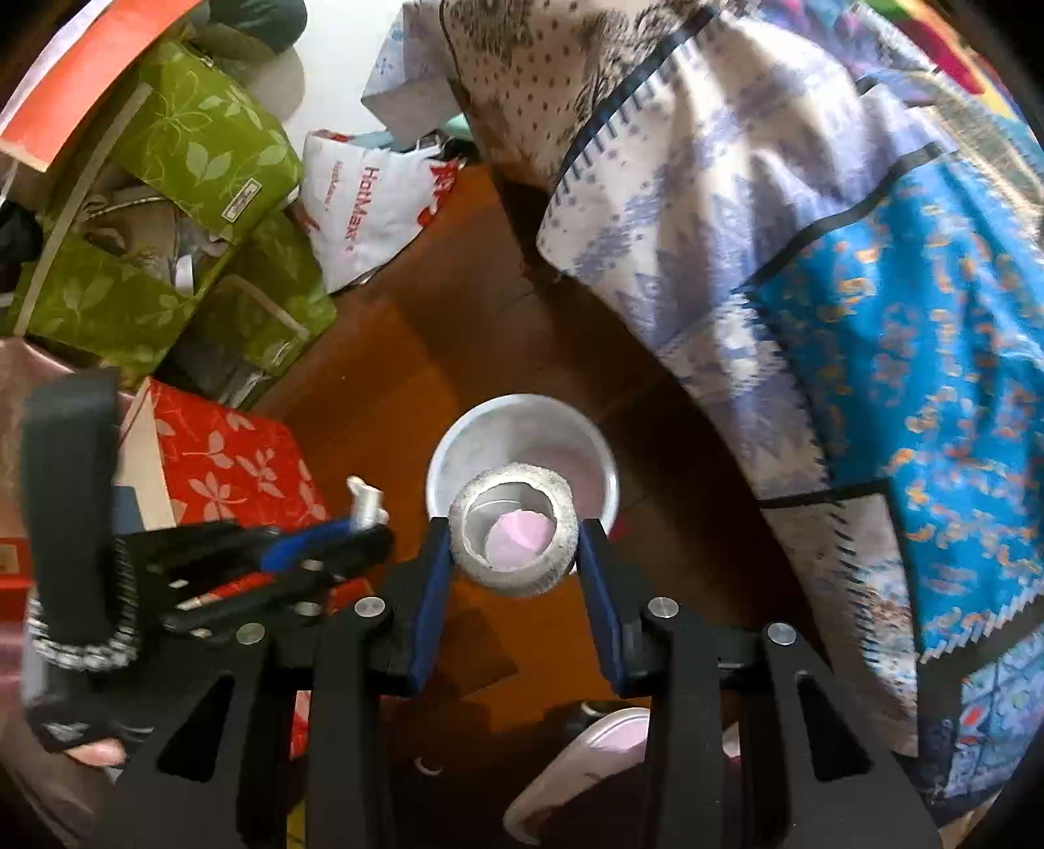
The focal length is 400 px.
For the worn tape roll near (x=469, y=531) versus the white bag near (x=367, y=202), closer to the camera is the worn tape roll.
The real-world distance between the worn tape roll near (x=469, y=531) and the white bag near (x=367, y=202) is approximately 0.70 m.
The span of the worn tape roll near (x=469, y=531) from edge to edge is 0.04 m.
